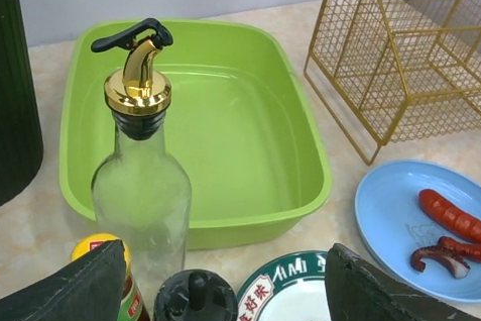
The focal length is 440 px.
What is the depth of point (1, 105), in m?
0.405
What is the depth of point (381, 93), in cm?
69.5
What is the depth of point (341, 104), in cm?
66.9
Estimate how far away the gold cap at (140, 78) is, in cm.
21.3
